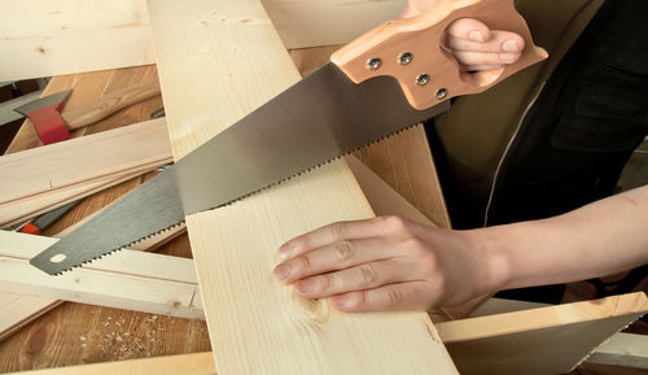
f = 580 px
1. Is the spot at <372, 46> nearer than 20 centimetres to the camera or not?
No
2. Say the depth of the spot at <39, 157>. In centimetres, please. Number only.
61.7
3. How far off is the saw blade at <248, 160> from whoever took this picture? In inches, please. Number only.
19.0
